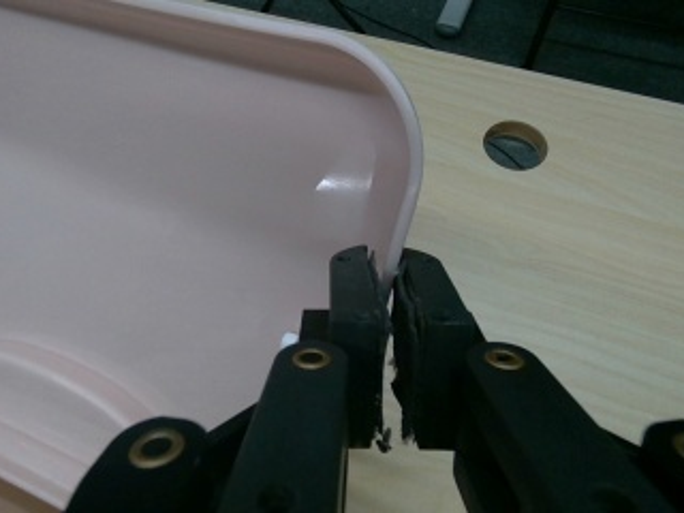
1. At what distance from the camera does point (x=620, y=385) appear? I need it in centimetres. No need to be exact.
Approx. 28cm
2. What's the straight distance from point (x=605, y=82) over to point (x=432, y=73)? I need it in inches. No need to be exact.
Approx. 43in
